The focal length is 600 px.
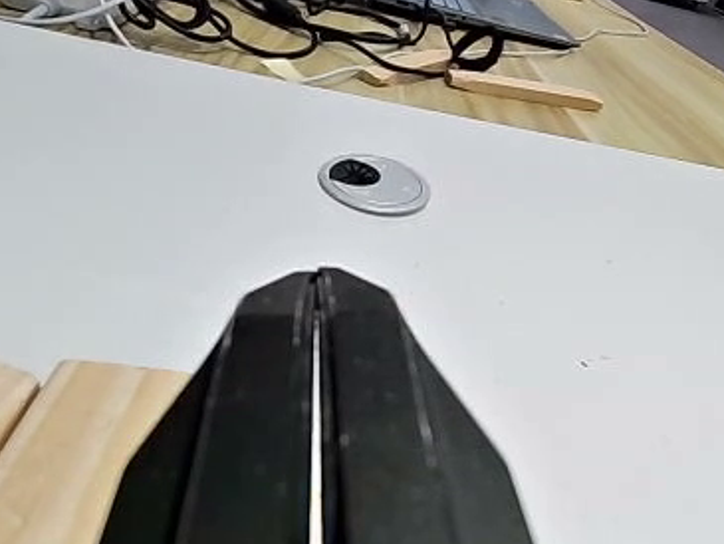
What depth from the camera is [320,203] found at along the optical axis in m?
0.288

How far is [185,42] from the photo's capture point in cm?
44.7

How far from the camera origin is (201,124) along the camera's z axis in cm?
32.2

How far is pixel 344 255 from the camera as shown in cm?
25.8

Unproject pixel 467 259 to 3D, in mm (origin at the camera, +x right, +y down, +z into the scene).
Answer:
(47, -6, 278)

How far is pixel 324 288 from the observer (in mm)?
87

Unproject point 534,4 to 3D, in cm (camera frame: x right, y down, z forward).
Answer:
(23.0, -35.8, 81.3)

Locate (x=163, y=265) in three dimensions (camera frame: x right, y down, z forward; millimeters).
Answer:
(-76, -3, 224)

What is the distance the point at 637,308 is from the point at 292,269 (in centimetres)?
15.6

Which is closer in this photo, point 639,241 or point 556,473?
point 556,473

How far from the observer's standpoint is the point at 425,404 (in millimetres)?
68

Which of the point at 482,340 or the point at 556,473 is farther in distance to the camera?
the point at 482,340

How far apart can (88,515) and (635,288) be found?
0.830 ft

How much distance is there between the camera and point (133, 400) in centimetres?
14.9

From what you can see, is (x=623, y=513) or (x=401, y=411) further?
(x=623, y=513)

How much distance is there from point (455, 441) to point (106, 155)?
256 millimetres

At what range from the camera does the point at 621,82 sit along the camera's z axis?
62.9cm

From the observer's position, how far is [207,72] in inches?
15.04

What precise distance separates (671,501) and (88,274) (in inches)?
8.08

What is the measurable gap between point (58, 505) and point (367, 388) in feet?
0.296

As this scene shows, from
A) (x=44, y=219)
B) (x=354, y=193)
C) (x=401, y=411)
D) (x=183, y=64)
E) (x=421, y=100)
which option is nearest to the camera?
(x=401, y=411)

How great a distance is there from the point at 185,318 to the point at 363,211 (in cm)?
11.6

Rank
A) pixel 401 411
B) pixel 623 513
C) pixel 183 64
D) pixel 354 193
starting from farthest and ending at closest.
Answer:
pixel 183 64
pixel 354 193
pixel 623 513
pixel 401 411
